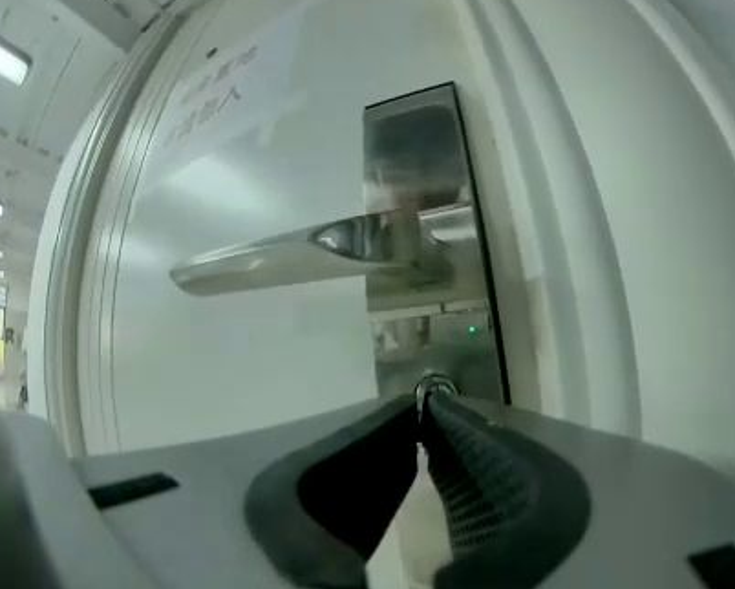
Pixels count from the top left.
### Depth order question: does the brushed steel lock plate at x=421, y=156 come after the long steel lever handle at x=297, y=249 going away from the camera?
Yep.

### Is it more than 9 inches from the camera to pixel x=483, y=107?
Nope.

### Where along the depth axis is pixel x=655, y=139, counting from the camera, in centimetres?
6.2 centimetres or so.

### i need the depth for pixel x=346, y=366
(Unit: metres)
About 0.161 metres.

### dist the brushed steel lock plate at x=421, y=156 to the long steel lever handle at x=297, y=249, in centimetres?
That's roughly 10.0 centimetres.

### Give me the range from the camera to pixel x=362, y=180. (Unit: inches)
Roughly 6.8 inches.

